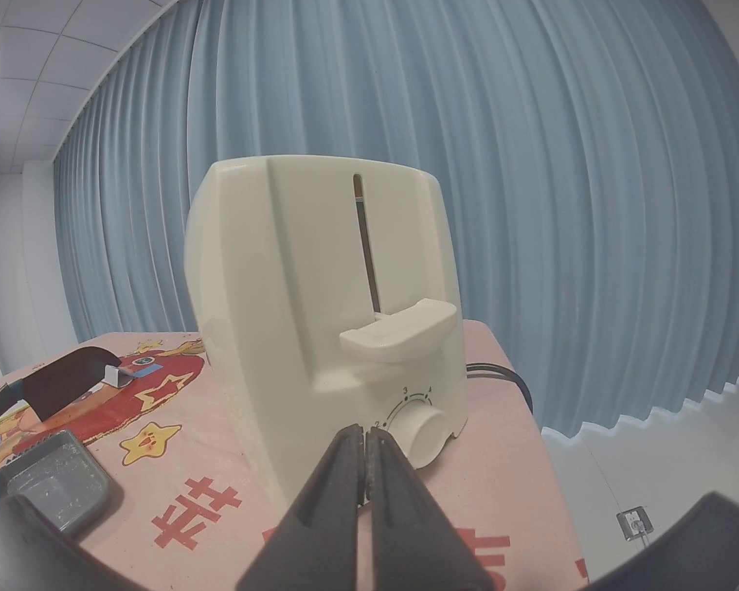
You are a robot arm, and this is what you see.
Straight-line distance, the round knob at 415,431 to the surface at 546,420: 116 cm.
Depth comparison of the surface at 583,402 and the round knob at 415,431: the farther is the surface at 583,402.
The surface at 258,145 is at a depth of 88 cm.
